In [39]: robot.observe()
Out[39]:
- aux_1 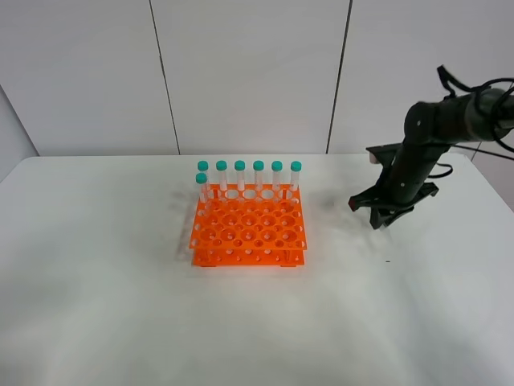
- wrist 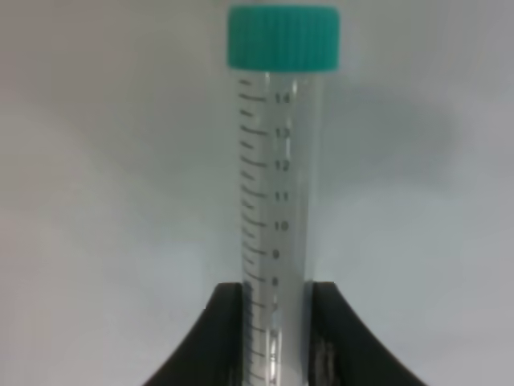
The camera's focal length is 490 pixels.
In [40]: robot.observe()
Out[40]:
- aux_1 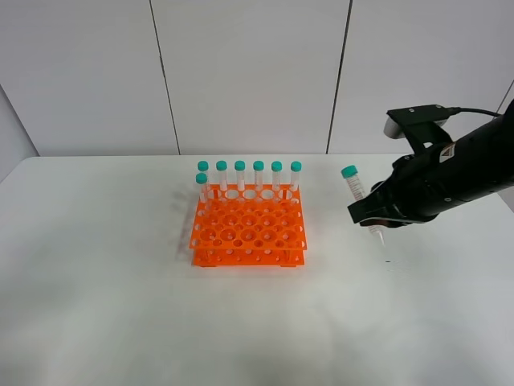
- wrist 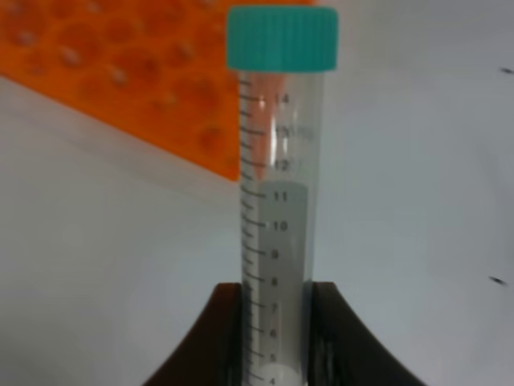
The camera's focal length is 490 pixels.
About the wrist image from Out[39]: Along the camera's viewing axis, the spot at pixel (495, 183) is 0.149 m out.
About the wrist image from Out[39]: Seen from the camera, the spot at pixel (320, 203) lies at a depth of 0.151 m.
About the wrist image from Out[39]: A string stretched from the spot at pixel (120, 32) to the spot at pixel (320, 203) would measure 0.075 m.
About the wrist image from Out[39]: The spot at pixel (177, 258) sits 0.158 m from the camera.
